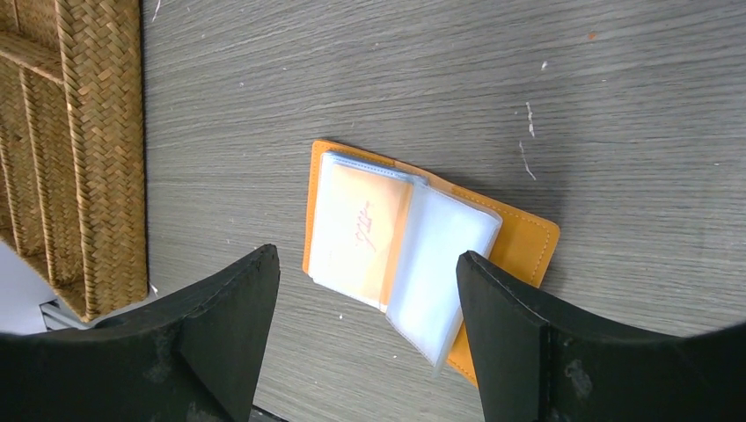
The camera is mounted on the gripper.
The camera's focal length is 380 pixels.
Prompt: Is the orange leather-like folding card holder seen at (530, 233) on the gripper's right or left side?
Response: right

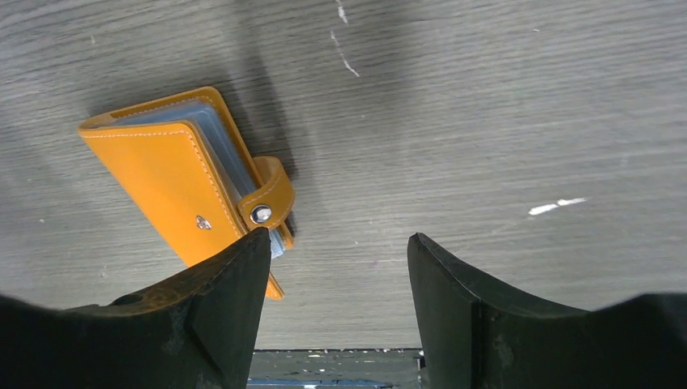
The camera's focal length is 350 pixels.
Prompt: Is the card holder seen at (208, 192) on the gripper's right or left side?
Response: left

